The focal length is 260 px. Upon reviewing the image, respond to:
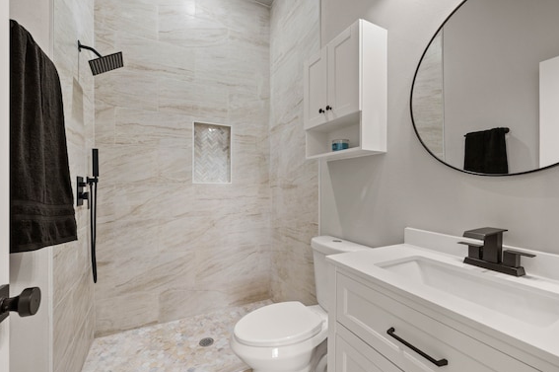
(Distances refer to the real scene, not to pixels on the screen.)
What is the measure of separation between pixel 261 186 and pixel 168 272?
1.12 m

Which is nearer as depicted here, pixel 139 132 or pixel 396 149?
pixel 396 149

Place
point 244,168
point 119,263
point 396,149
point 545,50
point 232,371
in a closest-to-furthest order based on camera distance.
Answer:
point 545,50 < point 396,149 < point 232,371 < point 119,263 < point 244,168

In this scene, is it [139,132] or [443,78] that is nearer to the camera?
[443,78]

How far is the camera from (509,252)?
770 millimetres

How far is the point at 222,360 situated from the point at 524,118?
2.03 m

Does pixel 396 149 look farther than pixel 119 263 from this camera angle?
No

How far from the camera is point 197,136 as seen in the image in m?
2.38

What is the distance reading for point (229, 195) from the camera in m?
2.44

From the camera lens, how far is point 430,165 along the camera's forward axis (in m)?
1.09

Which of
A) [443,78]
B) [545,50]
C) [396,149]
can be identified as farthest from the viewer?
[396,149]

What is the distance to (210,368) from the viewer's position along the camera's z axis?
1.65 meters

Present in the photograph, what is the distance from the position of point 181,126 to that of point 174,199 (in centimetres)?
63

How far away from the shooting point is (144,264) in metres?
2.13

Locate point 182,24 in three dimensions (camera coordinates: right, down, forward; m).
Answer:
(-0.82, -1.37, 2.29)

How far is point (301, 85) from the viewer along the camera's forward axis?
2.05m

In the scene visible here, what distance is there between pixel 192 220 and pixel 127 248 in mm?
527

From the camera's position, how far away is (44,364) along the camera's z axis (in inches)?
42.9

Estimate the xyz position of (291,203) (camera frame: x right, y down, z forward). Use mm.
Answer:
(104, 155, 2209)

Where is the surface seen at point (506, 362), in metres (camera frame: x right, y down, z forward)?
(0.42, 0.33, 0.46)

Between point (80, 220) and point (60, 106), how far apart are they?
823 millimetres

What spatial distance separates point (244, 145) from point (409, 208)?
66.6 inches

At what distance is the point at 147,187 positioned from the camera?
215cm
